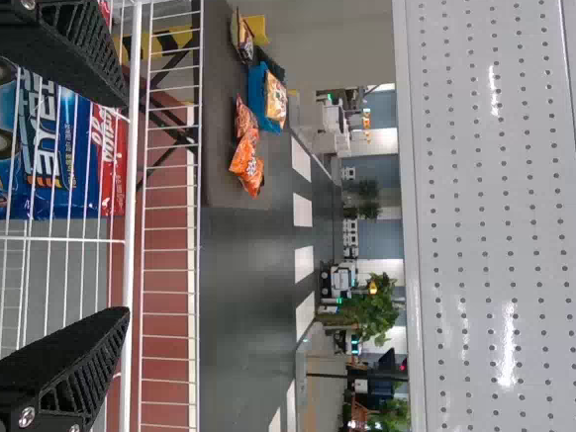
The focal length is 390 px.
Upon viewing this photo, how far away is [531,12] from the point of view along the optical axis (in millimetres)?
423

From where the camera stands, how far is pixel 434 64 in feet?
1.44

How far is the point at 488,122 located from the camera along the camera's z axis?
16.65 inches

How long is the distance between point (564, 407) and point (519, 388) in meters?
0.04

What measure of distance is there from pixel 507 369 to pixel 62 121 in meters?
0.56

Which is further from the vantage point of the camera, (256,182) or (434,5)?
(256,182)

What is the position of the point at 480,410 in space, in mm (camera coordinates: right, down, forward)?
(196, 200, 402)

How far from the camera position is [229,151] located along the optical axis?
137.7 centimetres

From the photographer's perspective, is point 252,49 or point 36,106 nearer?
point 36,106

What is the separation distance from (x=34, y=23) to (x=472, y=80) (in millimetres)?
440

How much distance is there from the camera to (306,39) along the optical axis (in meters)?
1.86

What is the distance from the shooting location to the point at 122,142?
20.88 inches

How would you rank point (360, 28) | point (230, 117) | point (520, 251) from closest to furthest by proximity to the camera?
point (520, 251)
point (230, 117)
point (360, 28)

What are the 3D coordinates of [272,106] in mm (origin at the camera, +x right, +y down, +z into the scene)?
(-64, -456, 1604)

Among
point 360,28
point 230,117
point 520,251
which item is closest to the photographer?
point 520,251

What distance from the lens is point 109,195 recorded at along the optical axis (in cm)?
50.9

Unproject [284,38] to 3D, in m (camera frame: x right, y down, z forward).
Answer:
(-0.017, -0.866, 1.860)

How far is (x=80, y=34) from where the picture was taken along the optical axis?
0.12 meters

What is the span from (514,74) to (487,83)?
2.9cm

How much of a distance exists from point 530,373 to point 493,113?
0.27 meters

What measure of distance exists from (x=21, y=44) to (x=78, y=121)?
396 mm

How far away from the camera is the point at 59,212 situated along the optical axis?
0.46 metres

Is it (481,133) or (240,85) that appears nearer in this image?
(481,133)
